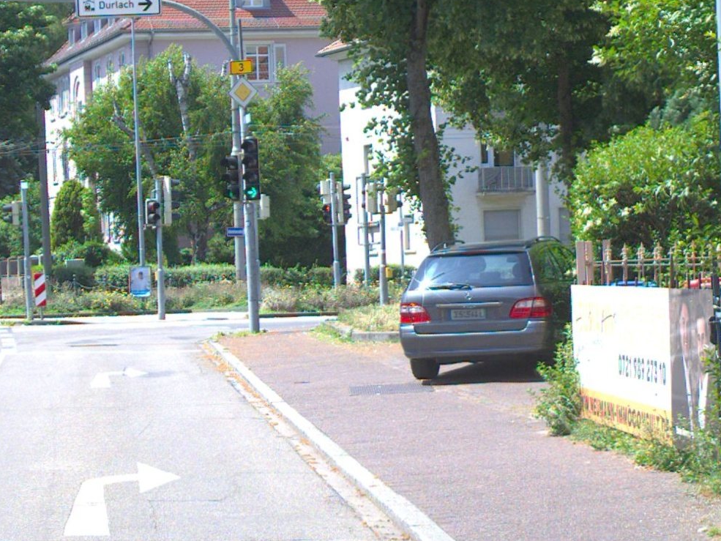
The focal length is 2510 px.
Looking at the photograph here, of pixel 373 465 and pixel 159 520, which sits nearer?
pixel 159 520

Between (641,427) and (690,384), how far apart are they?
3.59 feet

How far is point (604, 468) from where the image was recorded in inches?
666

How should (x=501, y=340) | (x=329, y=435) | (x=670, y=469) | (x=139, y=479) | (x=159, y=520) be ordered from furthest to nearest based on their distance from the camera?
(x=501, y=340), (x=329, y=435), (x=139, y=479), (x=670, y=469), (x=159, y=520)

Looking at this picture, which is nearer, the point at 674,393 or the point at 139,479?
the point at 674,393

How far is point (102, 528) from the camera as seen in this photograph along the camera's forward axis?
14390mm

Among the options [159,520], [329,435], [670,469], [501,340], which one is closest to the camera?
[159,520]

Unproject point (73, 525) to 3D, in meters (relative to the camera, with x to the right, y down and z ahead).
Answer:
(-1.66, 1.47, 14.46)

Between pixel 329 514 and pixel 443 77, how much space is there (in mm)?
23843

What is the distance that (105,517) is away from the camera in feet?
49.0

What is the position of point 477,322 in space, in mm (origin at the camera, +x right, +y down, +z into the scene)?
(1239, 549, 26698)

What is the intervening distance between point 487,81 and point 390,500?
29.4 meters

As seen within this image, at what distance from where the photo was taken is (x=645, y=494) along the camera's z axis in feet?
50.0

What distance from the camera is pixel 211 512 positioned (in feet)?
50.6

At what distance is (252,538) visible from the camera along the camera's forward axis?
13951 millimetres

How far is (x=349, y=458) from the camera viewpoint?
19.0 meters

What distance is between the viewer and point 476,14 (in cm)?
3703

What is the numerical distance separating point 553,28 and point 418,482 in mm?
21030

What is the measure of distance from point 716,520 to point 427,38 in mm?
25765

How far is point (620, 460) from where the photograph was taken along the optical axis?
1747 centimetres

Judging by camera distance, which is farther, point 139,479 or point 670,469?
point 139,479

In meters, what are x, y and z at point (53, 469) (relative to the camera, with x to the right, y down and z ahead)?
(-2.29, 1.47, 18.61)

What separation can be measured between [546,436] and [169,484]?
13.3ft
